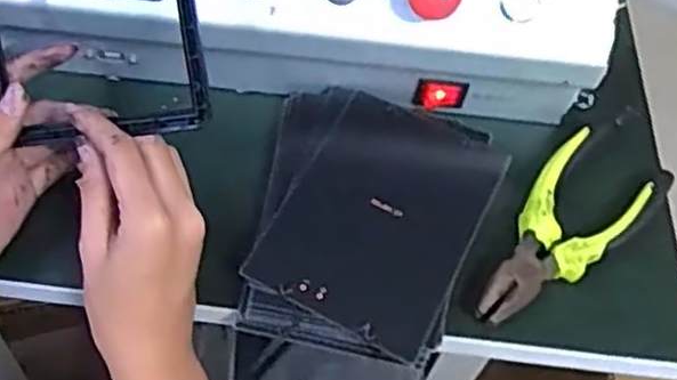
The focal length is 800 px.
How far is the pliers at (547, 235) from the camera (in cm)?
46.8
